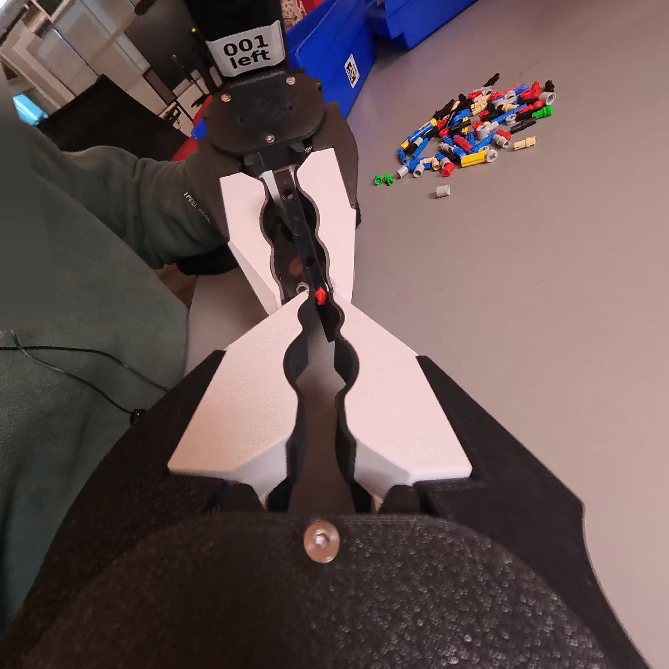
The surface at column 151, row 104 appears at a camera distance of 4620mm.
The surface at column 203, row 64 appears at a camera distance of 3389mm.
The surface at column 458, row 345 appears at a camera distance of 164mm.
The surface at column 419, row 191 appears at a camera distance of 252mm.
The surface at column 553, row 202 appears at a camera distance of 180mm.
The surface at column 604, row 548 appears at a camera distance of 103mm.
Along the camera's viewing axis, the surface at column 640, row 623 is 93mm out.
